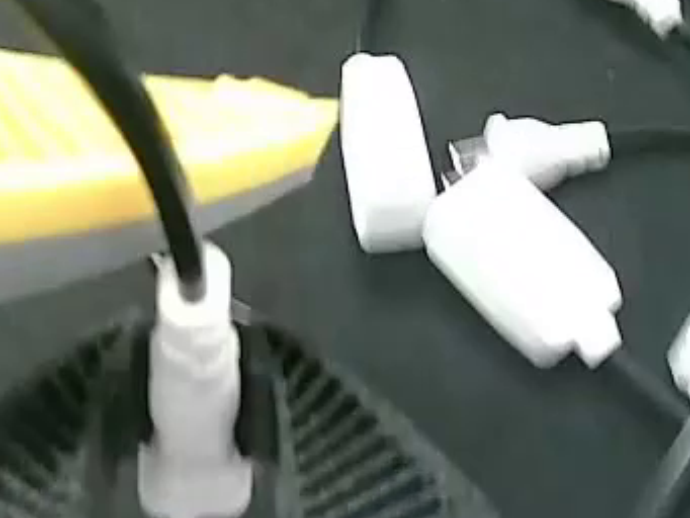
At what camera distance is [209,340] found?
0.369 ft

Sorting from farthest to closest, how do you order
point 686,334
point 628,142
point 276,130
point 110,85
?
point 628,142, point 686,334, point 276,130, point 110,85

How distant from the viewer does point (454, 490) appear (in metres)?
0.098

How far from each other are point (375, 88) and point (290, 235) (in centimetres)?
5.2

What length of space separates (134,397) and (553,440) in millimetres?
165

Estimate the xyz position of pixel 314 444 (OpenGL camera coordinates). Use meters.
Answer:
(-0.003, -0.021, -0.104)

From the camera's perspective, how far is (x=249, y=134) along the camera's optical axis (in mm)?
94

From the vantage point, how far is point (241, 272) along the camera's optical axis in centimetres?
27.6

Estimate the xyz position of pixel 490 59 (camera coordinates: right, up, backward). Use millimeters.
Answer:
(49, 68, -319)

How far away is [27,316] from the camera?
266 millimetres

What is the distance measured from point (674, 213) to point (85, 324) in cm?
18.0

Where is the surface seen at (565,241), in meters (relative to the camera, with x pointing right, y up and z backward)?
(0.060, 0.005, -0.263)

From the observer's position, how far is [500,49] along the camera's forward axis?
12.64 inches

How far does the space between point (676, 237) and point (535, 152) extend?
49mm

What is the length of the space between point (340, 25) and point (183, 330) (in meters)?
0.233

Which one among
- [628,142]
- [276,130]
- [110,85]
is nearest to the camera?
[110,85]

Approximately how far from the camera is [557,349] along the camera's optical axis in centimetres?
26.0

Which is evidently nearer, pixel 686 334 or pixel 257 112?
pixel 257 112

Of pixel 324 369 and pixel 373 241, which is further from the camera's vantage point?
pixel 373 241

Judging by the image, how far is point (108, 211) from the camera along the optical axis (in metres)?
0.082

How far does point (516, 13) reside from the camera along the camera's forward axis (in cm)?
32.9

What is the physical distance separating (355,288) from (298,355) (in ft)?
0.508

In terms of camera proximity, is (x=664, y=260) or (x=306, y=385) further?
(x=664, y=260)
